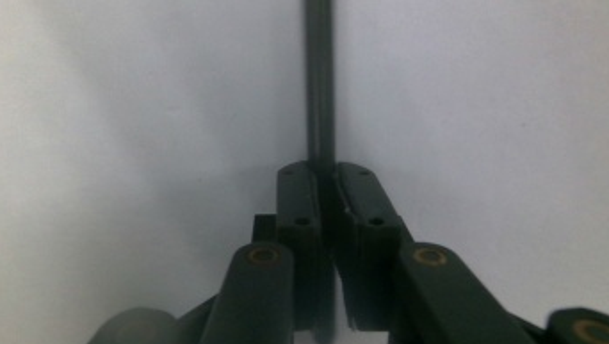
**Please report the distance between the lens and the point at <535, 172>. I need it in millimetres. Digits only.**
106

**Report the depth value at the point at <161, 27>. I need it in millimetres. Digits only.**
95

**Please report how much more distance separates the camera from the point at <2, 339> than from the point at <13, 50>. I need it in millimetres. Digits only.**
27

**Which of the point at <136, 147> and the point at <401, 312> is at the front, depth-wise?**
point at <401, 312>

